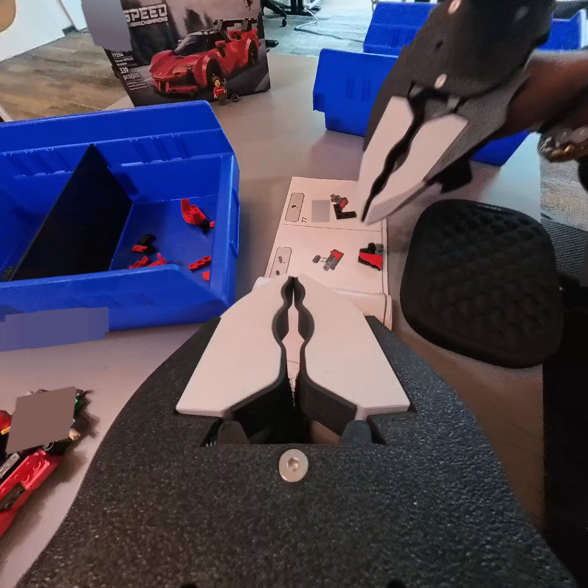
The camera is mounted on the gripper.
What is the true 3D distance from the big blue plastic bin at [127, 299] to the grey table at [286, 133]?
approximately 373 mm
Camera distance of the spot at pixel [84, 424]?
approximately 194 mm
distance camera the grey table at [286, 133]
approximately 410 mm
Do you think the spot at pixel [150, 379] or the big blue plastic bin at [127, 299] is closer to the camera?
the spot at pixel [150, 379]
Would the open white paper instruction booklet at [331, 242] be more than 100 mm from the camera in this shot?
yes
How far away from the viewer does the black padded cushion at [477, 283] sit?
approximately 222 mm
For the partly built red lego car at [28, 471] and the spot at pixel [548, 307], whose distance to the camera is larger?
the spot at pixel [548, 307]
Find which of the spot at pixel [450, 376] and the spot at pixel [488, 148] lies farther from the camera.
the spot at pixel [488, 148]
